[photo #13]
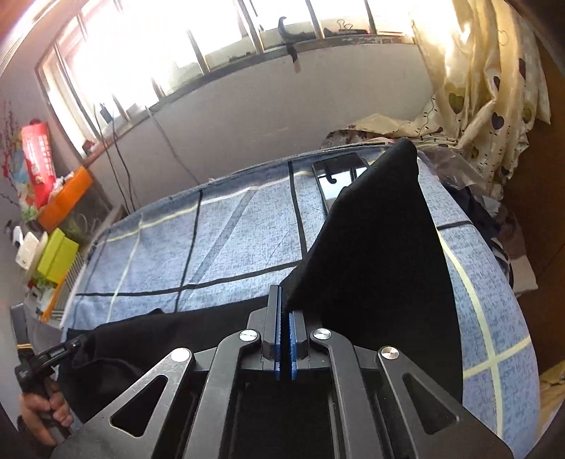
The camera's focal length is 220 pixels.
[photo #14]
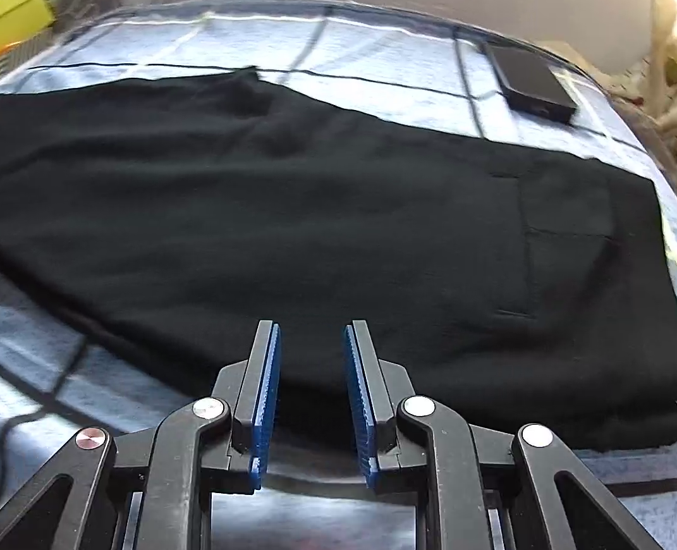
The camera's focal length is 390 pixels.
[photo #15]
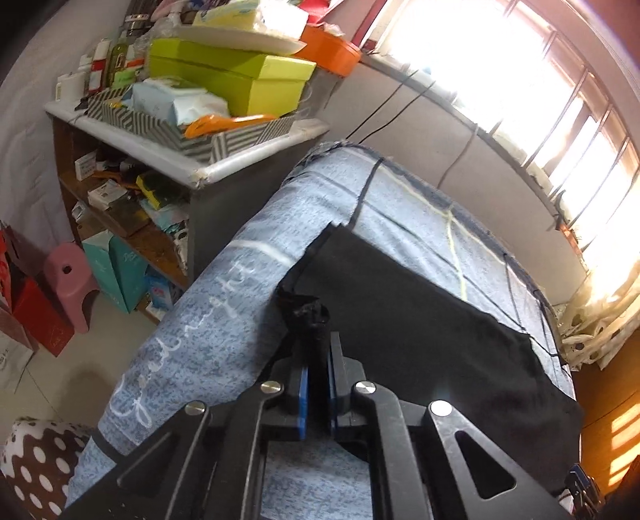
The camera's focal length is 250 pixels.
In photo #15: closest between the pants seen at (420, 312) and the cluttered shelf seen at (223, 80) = pants
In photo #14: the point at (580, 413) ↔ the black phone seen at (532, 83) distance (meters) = 0.324
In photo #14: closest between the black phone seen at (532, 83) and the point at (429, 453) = point at (429, 453)
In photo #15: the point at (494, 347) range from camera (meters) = 0.214
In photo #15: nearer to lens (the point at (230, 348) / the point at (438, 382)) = point at (230, 348)
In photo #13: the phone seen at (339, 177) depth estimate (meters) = 0.284
